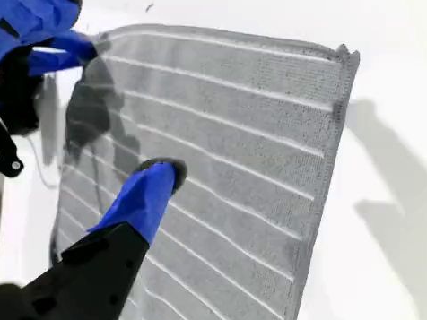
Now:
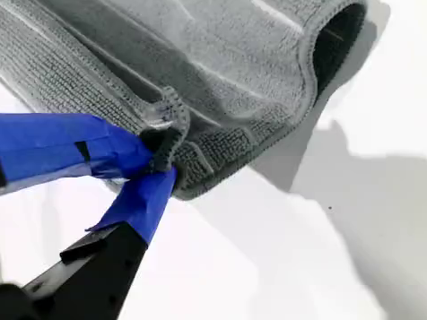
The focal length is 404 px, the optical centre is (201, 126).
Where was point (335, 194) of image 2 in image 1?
out of view
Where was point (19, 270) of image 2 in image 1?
out of view
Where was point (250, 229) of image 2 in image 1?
out of view
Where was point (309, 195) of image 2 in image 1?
out of view
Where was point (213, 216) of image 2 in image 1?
out of view
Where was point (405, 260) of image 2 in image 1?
out of view
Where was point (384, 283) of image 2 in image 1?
out of view
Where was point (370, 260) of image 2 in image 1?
out of view
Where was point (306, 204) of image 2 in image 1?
out of view
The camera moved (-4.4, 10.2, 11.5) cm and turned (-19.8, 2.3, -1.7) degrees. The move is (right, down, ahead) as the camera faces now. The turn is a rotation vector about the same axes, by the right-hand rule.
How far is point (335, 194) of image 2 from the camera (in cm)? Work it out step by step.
In image 1: out of view, so can't triangulate
Depth ~ 19.7 cm
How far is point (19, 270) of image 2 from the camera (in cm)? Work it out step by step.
In image 1: out of view, so can't triangulate
Depth ~ 55.6 cm
